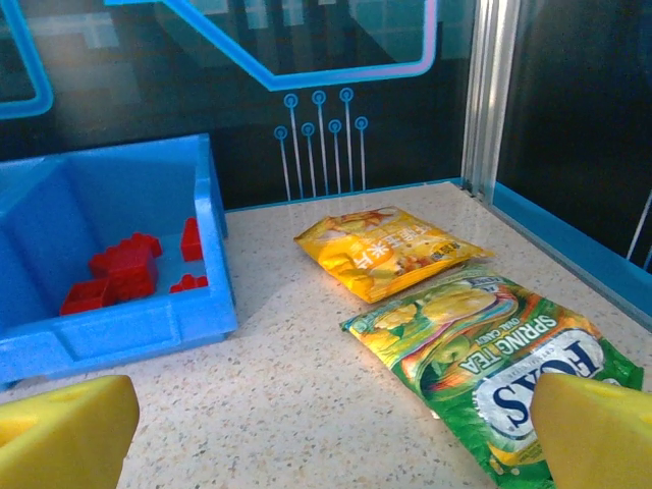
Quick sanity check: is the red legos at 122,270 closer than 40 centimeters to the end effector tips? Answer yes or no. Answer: yes
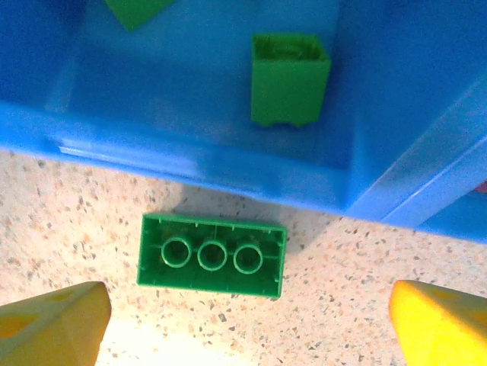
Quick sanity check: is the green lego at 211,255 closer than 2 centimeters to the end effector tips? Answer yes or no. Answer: no
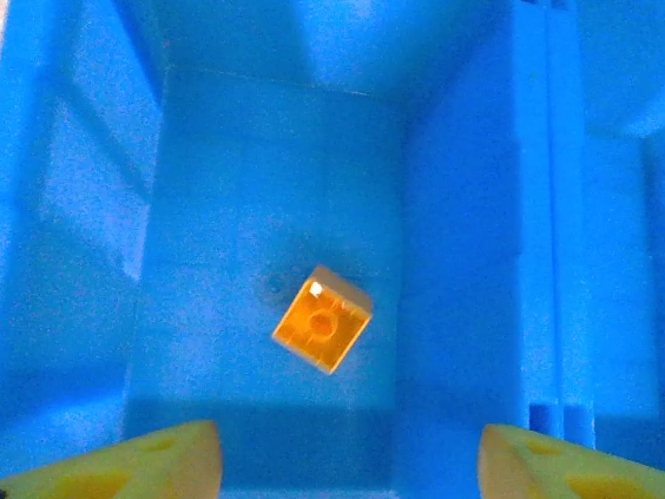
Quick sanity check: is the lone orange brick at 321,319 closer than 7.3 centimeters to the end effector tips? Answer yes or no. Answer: no
